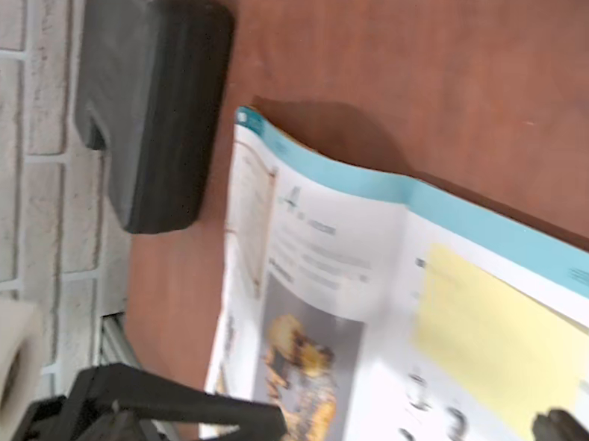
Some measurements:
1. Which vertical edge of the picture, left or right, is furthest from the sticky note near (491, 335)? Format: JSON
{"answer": "left"}
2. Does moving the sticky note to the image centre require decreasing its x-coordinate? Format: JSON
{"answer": "yes"}
